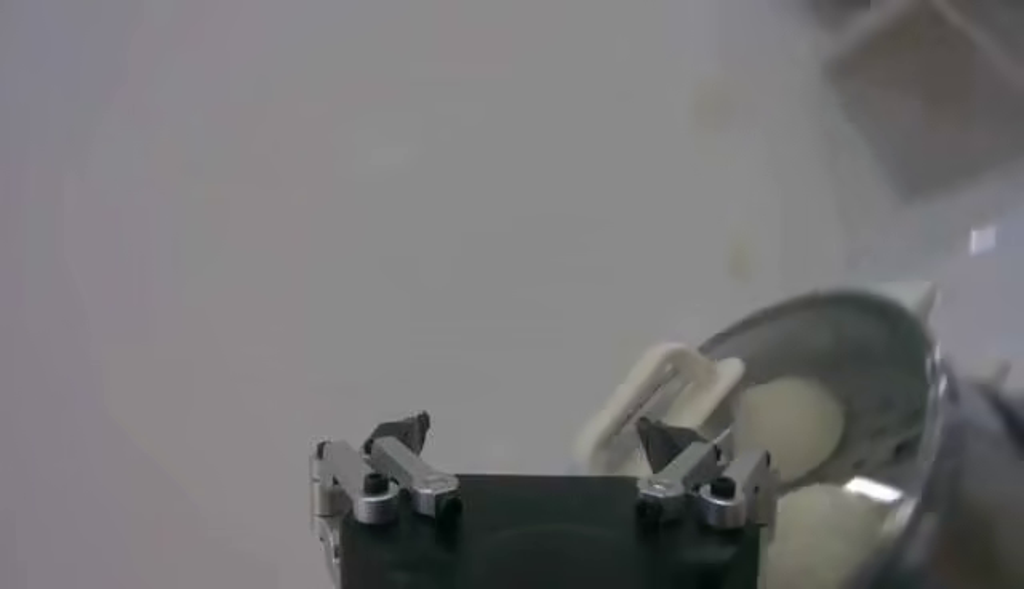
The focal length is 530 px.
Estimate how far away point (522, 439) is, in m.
0.65
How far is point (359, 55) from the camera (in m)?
0.67
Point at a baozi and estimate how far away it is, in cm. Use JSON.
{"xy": [789, 429], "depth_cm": 39.5}
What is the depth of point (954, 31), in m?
0.80
